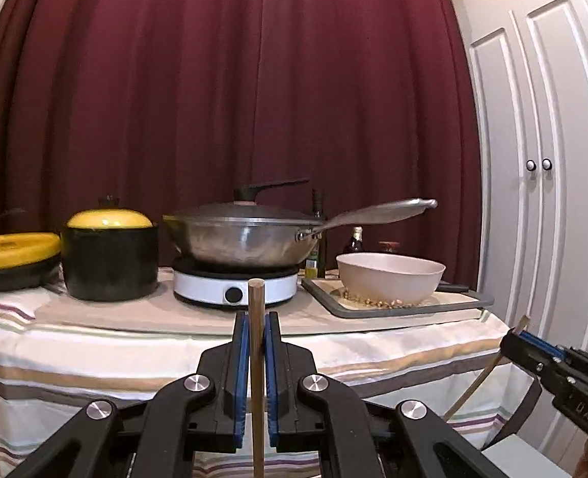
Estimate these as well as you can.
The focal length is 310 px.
* **sensor-to-striped cloth at column 79, row 364 distance:** 35.5 centimetres
* **closest between the spot at pixel column 113, row 317 and the grey tray at column 400, row 308:** the spot at pixel column 113, row 317
* **estimated 3D distance, the white hotplate at column 234, row 285 to the spot at pixel column 366, row 337:** 24.0 centimetres
* **viewer distance to the spot at pixel column 105, row 44:** 72.8 centimetres
* **more distant: the spot at pixel column 468, row 158 or the white hotplate at column 234, row 285:** the spot at pixel column 468, row 158
* **the spot at pixel column 366, row 337 z distance from camera:** 50.7 centimetres
* **distance from camera to the spot at pixel column 94, row 241:** 48.8 centimetres
